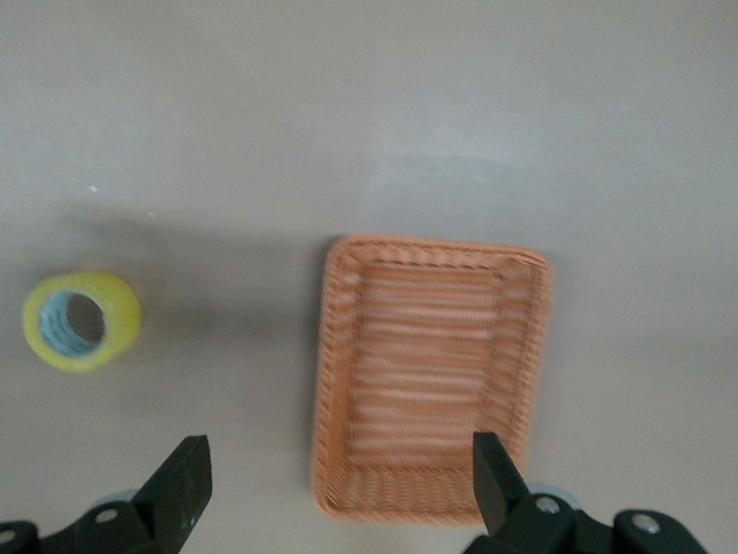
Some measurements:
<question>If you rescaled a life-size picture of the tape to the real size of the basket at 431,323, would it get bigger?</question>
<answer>yes</answer>
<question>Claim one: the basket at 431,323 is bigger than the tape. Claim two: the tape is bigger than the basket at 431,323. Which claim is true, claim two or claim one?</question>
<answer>claim one</answer>
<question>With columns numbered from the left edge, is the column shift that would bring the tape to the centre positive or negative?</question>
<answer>positive</answer>
